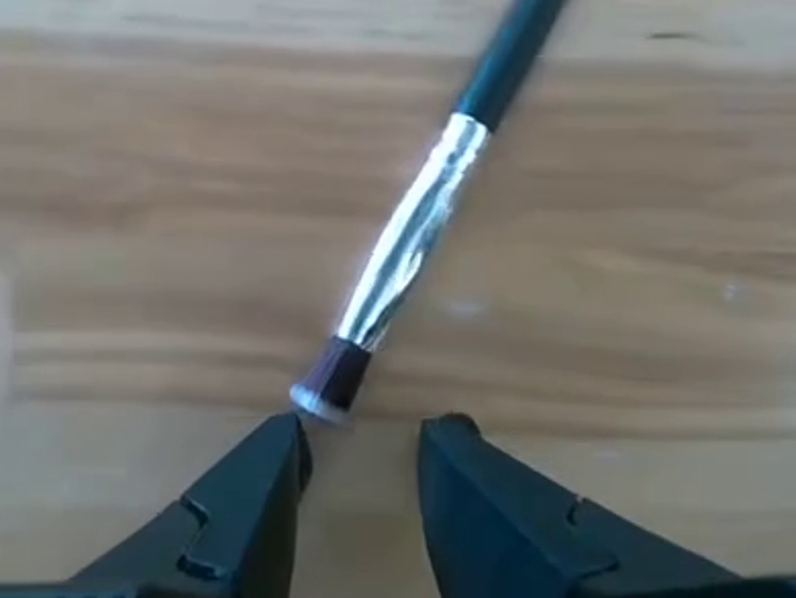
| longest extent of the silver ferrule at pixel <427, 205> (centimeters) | 4 |
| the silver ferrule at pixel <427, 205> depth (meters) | 0.10 |
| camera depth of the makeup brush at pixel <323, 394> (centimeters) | 10 |
